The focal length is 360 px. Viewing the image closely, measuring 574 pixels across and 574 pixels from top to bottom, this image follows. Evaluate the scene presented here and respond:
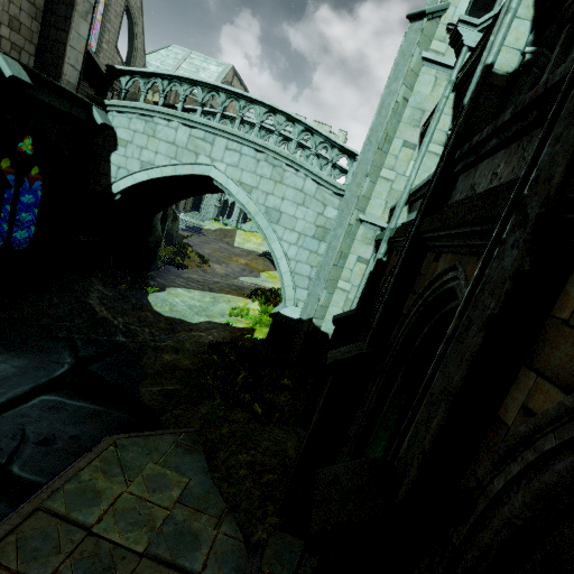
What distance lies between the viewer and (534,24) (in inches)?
177

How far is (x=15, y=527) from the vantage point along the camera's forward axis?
4419 mm

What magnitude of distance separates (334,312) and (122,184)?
8.51 metres

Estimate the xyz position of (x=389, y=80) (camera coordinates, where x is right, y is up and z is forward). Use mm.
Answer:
(2994, 5990, 10807)

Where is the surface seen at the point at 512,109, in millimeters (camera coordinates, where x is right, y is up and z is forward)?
(1978, 1546, 3214)

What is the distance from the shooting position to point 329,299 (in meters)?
11.8

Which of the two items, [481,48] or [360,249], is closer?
[481,48]

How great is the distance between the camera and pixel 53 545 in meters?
4.37

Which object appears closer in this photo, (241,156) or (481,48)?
(481,48)

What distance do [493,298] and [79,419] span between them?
790cm

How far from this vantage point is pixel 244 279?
26105mm

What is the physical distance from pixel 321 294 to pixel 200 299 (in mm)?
7470

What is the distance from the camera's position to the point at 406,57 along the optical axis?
10.5 meters

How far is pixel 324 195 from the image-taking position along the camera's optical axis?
38.7 ft

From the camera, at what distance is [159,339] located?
11981mm

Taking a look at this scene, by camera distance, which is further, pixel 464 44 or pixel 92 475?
pixel 464 44

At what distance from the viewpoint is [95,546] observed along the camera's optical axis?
14.9 feet

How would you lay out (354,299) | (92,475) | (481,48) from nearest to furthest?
(92,475), (481,48), (354,299)

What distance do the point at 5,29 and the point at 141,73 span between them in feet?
12.7

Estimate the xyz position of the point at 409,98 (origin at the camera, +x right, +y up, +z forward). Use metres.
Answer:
(3.62, 5.52, 10.87)

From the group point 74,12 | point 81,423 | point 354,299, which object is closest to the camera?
point 81,423

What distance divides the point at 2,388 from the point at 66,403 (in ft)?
4.03

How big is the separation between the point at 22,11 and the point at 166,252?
14405 millimetres
